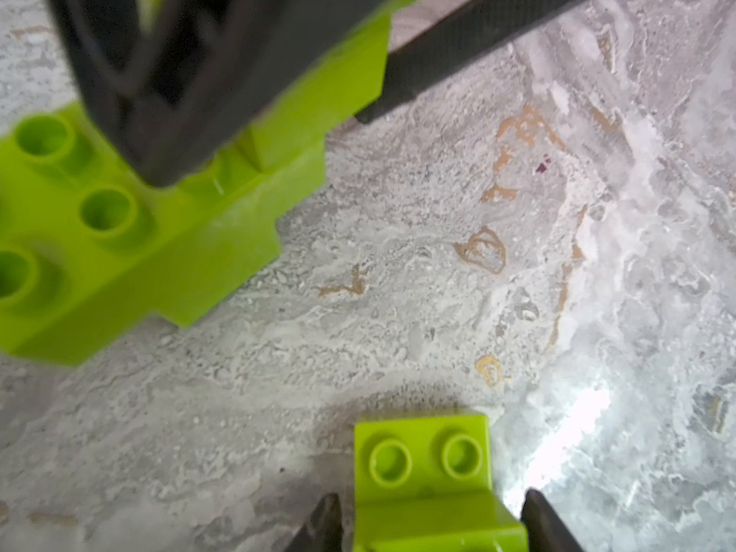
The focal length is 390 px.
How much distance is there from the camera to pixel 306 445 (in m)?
0.108

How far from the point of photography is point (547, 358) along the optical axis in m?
0.111

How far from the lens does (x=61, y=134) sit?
79 mm

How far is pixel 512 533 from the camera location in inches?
2.63

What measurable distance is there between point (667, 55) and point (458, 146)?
9.3 cm

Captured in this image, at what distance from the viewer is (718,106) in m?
0.130

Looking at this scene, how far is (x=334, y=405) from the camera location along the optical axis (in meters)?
0.110

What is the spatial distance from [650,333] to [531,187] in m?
0.059

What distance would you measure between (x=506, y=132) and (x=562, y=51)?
3.9 cm

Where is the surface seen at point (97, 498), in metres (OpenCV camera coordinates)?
(-0.064, 0.051, 0.106)

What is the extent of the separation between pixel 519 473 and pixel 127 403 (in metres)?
0.106

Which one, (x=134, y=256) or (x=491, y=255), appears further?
(x=491, y=255)

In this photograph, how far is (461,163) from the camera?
0.410 ft

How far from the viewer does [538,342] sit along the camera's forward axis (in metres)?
0.112

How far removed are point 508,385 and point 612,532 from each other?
0.049m

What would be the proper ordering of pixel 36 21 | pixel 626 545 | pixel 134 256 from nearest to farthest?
pixel 134 256, pixel 626 545, pixel 36 21

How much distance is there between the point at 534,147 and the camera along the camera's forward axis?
0.414 ft

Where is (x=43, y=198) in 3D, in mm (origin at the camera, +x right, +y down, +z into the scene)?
(-53, -12, 76)

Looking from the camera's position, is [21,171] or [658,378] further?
[658,378]

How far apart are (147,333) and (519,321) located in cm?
10.4

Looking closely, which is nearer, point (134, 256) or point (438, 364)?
point (134, 256)

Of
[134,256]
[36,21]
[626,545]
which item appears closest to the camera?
[134,256]

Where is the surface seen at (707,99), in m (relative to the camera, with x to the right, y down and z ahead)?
(0.129, -0.063, 0.130)
